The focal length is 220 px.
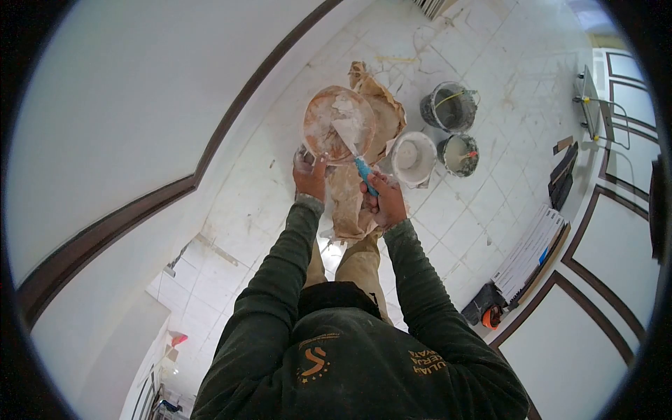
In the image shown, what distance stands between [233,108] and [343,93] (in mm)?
370

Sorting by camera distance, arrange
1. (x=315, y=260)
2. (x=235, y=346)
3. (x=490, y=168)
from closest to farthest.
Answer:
1. (x=235, y=346)
2. (x=315, y=260)
3. (x=490, y=168)

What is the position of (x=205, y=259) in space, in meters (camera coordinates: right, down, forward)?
(-0.887, 0.339, 1.250)

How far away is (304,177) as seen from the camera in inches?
16.67

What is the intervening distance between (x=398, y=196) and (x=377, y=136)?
384mm

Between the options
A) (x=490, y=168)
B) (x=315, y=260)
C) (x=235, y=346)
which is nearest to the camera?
(x=235, y=346)

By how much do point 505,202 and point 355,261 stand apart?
1.268 meters

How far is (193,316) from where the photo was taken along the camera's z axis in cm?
143.9

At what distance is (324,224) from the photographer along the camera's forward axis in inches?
48.29

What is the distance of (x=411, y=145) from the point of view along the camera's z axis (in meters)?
1.122

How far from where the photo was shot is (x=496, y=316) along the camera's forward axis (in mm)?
1357

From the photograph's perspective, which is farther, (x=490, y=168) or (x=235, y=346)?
(x=490, y=168)

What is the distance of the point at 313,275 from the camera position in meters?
0.630

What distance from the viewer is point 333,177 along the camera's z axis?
95.2 centimetres

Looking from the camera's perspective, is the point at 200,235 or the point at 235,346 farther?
the point at 200,235

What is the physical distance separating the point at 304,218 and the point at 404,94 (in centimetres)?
99.3

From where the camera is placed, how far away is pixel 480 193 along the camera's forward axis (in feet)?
3.993

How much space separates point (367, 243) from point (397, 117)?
2.163 feet

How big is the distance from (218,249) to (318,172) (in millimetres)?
1153

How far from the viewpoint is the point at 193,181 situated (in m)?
0.654

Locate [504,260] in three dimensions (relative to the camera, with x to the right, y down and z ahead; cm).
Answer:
(146.4, 44.6, 142.9)

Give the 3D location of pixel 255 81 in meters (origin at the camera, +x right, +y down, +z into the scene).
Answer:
(-0.255, -0.402, 0.566)

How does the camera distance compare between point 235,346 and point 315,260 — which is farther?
point 315,260
